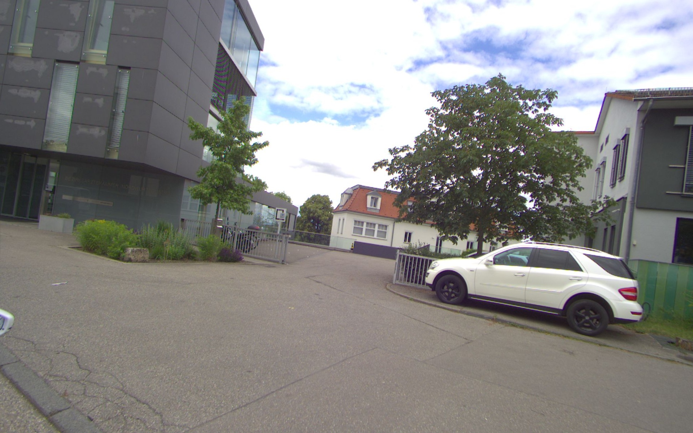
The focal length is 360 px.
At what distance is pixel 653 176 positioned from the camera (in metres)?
13.3

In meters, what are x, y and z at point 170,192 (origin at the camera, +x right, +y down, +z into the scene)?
(-7.89, -1.45, 15.88)

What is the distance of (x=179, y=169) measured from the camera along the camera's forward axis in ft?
48.8

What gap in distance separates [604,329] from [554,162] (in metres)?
4.52

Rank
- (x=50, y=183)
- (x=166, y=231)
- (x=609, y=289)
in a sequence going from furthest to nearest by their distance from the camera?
1. (x=50, y=183)
2. (x=166, y=231)
3. (x=609, y=289)

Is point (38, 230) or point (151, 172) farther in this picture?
point (151, 172)

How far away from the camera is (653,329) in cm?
880

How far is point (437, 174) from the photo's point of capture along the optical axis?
11.2 metres

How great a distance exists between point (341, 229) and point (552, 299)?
109 ft

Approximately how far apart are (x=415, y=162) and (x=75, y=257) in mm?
10159

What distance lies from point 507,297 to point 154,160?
12339 mm

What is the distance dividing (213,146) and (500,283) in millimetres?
9439

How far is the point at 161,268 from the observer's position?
332 inches

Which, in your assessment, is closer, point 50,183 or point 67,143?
point 67,143

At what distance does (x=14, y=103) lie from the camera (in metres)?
13.0

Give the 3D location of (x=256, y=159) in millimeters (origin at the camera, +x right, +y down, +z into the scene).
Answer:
(-3378, -2373, 13184)

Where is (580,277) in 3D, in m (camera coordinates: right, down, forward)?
(4.99, 1.06, 7.64)

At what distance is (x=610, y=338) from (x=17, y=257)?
12236 mm

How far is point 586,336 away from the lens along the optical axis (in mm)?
7374

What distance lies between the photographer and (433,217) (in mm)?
12356

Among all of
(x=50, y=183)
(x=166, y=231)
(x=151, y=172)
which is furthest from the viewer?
(x=50, y=183)

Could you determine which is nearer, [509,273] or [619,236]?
[509,273]

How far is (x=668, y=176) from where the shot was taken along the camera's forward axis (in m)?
13.1
